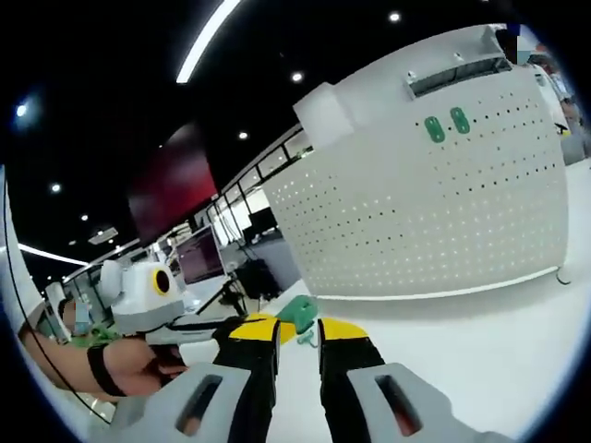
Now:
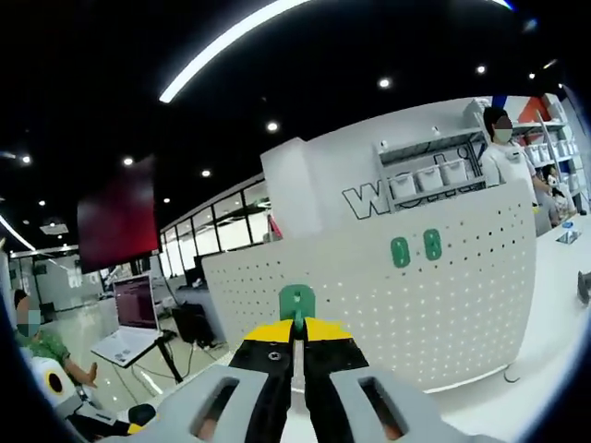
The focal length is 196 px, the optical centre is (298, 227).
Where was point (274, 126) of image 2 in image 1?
[299, 77]
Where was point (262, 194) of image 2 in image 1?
[304, 143]
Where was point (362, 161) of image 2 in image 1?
[395, 94]
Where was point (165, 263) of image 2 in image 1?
[221, 232]
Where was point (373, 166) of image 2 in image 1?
[406, 96]
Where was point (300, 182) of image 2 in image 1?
[339, 123]
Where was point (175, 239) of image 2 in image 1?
[227, 207]
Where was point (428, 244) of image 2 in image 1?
[456, 120]
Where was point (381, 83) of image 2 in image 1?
[392, 17]
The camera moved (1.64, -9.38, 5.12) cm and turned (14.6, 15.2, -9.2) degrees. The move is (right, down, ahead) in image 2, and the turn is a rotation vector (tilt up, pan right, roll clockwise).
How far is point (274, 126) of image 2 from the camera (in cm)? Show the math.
Same point in image 1: (299, 77)
Lens distortion: too large to triangulate
Depth ≈ 235.4 cm
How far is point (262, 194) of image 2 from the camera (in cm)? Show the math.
Same point in image 1: (304, 143)
Lens distortion: too large to triangulate
Depth ≈ 388.7 cm
